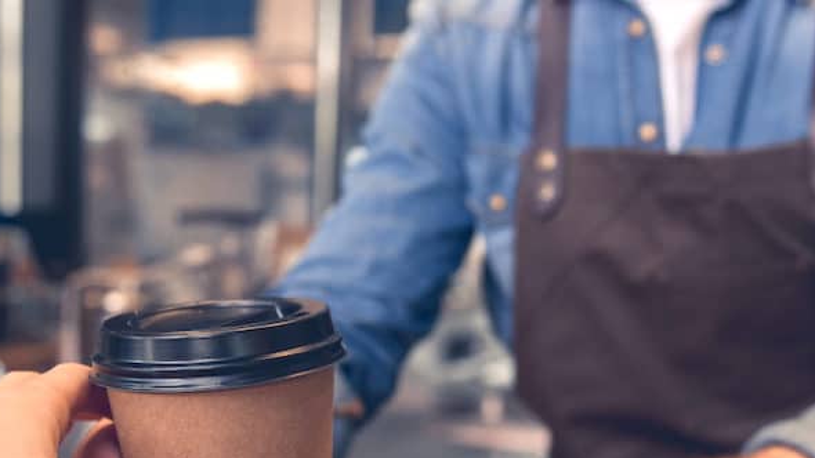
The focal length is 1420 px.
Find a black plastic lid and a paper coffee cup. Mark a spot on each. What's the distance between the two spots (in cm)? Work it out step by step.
Black plastic lid: pixel (216, 346), depth ≈ 53.4 cm
Paper coffee cup: pixel (242, 437), depth ≈ 55.5 cm
Difference across the image ≈ 3.6 cm
Depth difference = 55.5 - 53.4 = 2.1 cm
Straight-line distance = sqrt(difference across the image^2 + depth difference^2) = sqrt(3.6^2 + 2.1^2) = 4.2 cm
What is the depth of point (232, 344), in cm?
53.5
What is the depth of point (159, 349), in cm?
53.8
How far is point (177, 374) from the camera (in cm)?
53.6
